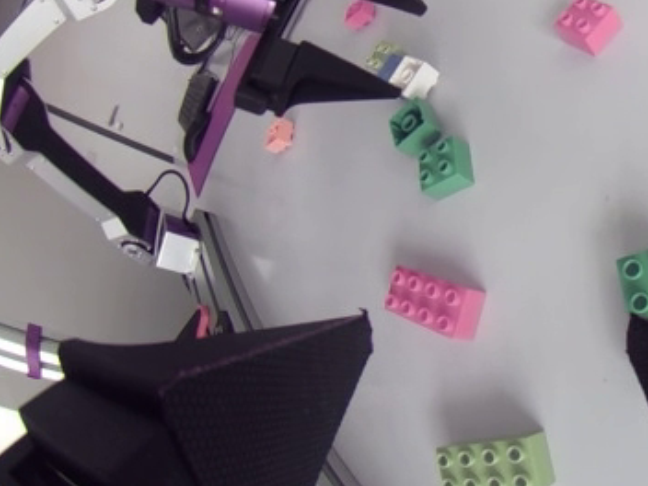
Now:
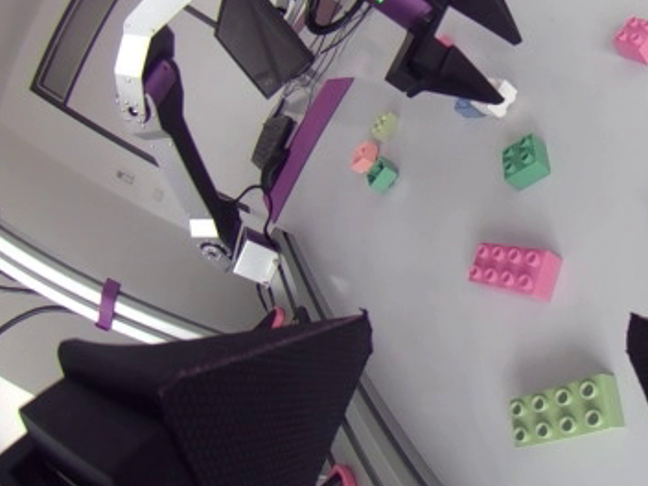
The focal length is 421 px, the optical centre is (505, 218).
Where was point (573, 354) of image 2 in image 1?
[499, 405]
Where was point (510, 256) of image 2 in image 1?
[428, 290]
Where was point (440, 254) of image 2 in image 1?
[356, 267]
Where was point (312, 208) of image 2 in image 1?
[229, 191]
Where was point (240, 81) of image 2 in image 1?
hidden
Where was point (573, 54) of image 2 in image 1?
[505, 33]
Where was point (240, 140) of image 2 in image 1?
[166, 98]
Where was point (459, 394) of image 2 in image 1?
[385, 428]
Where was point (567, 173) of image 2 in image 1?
[493, 188]
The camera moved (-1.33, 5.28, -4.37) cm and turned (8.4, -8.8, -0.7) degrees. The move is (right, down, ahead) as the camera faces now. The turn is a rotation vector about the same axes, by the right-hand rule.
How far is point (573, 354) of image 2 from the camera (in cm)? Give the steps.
In image 1: (499, 405)
Lens distortion: too large to triangulate
Depth ≈ 24.5 cm
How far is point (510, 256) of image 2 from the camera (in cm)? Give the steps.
In image 1: (428, 290)
Lens distortion: small
Without the rotation = (428, 290) rotated by (-8.4, 8.8, 0.7) degrees = (491, 353)
Shift in y = 353 - 256 = 97 px
Pixels from centre = 353 - 218 = 135 px
Depth = (focal length × move down - pixels from centre × move ahead) / shift = (421 × 5.28 - 135 × (-4.37)) / 97 = (2222.88 - (-589.95)) / 97 = 2812.83 / 97 = 29.0 cm
